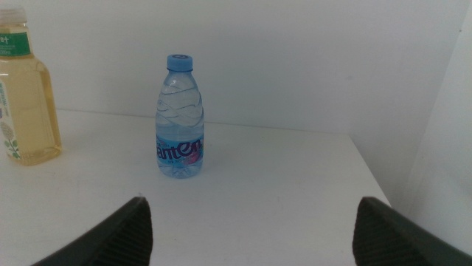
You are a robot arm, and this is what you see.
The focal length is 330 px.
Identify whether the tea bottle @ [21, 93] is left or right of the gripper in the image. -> left
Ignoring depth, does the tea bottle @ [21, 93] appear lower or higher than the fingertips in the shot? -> higher
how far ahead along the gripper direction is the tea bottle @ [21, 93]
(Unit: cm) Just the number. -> 31.0
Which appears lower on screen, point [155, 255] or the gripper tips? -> point [155, 255]
